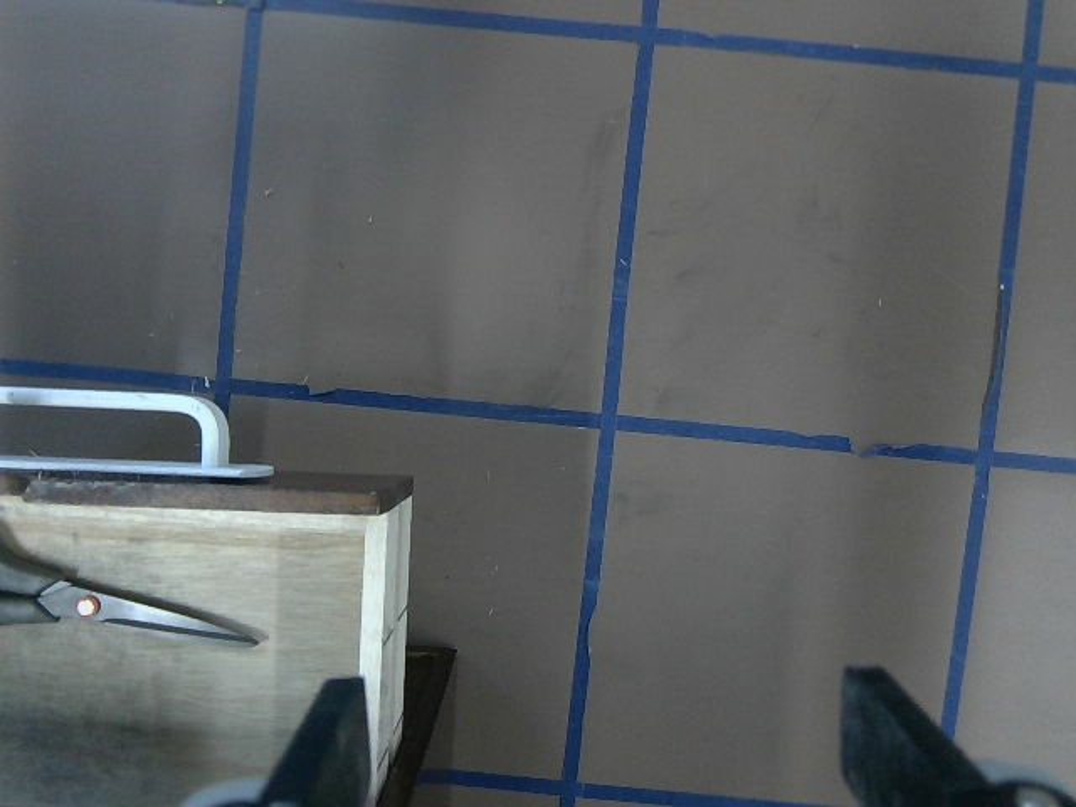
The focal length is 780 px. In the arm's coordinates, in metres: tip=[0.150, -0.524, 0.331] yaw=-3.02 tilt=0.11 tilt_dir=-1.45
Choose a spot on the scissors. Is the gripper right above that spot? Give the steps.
Scissors: pixel (36, 592)
Spot straight below the gripper: (567, 503)
Gap right in the picture ~ -0.258 m
Gap up in the picture ~ -0.024 m
Picture right, in the arm's axes = (cos(yaw), sin(yaw)) = (cos(-3.02), sin(-3.02)) = (-0.993, -0.121)
Picture up, in the arm's axes = (-sin(yaw), cos(yaw)) = (0.121, -0.993)
Move = gap right * picture right + gap up * picture up = -0.258 * (-0.993, -0.121) + (-0.024) * (0.121, -0.993) = (0.253, 0.055) m
Target = tip + move = (0.150, -0.524) + (0.253, 0.055) = (0.403, -0.469) m
Length of the move = sqrt(0.253**2 + 0.055**2) = 0.259 m
Lined up (within 0.02 m)? 0.259 >= 0.02, so no
